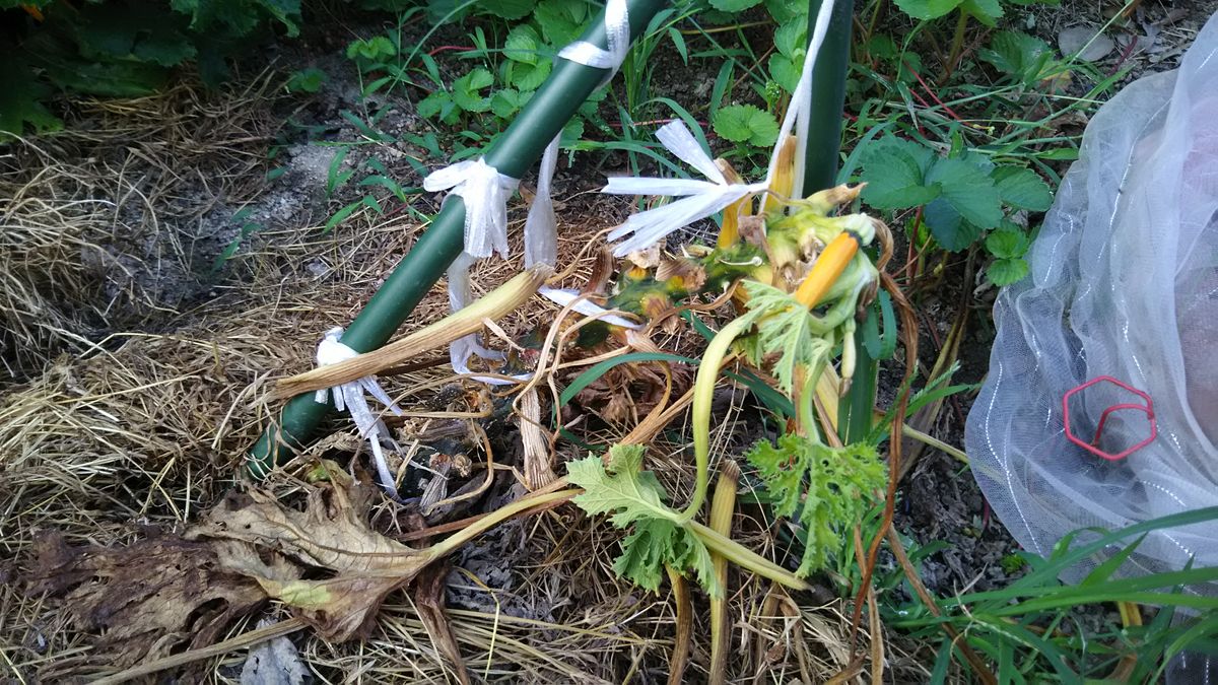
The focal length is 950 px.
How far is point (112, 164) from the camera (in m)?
1.282
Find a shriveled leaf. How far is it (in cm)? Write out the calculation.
Location: (153, 593)
Endpoints: (29, 590), (297, 575)
Size in the image = √((297 - 29)² + (590 - 575)²) = 268 px
Actual size ≈ 23.8 cm
Depth = focal length · actual size / size in the image = 950 · 23.8 / 268 = 84.4 cm
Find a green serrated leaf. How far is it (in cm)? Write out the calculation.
Location: (644, 516)
Endpoints: (590, 456), (712, 595)
Size in the image = √((712 - 590)² + (595 - 456)²) = 185 px
Actual size ≈ 15.6 cm
Depth = focal length · actual size / size in the image = 950 · 15.6 / 185 = 80.1 cm
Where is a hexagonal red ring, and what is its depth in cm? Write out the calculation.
Location: (1104, 418)
Endpoints: (1062, 416), (1156, 423)
Size in the image = √((1156 - 1062)² + (423 - 416)²) = 94 px
Actual size ≈ 9.5 cm
Depth = focal length · actual size / size in the image = 950 · 9.5 / 94 = 96.0 cm
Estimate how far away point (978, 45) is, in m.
1.424
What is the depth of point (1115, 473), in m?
0.985
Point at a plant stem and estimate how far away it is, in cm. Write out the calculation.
Location: (704, 410)
Endpoints: (689, 520), (733, 320)
Size in the image = √((733 - 689)² + (520 - 320)²) = 205 px
Actual size ≈ 15.0 cm
Depth = focal length · actual size / size in the image = 950 · 15.0 / 205 = 69.5 cm
